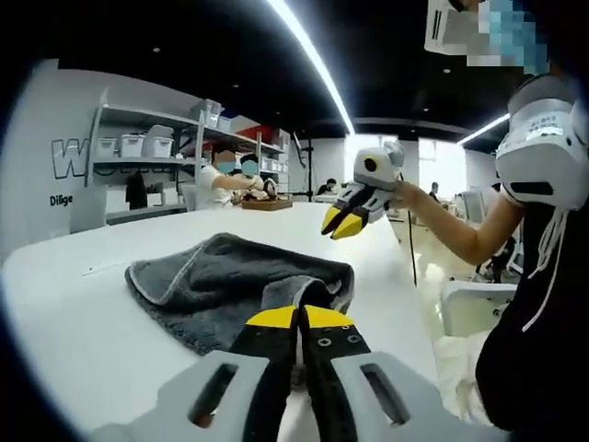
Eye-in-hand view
closest to lens, the grey towel near 235,285 or the spot at pixel 452,173 ... The grey towel near 235,285
real distance the grey towel near 235,285 to the spot at pixel 136,152 ... 217.9 centimetres
more remote of the spot at pixel 282,55 and the spot at pixel 226,235 ... The spot at pixel 282,55
the spot at pixel 296,272 range from camera ... 27.1 centimetres
the spot at pixel 373,265 camera depth ... 39.2 centimetres
the spot at pixel 136,152 z distance from camera ... 143.9 centimetres
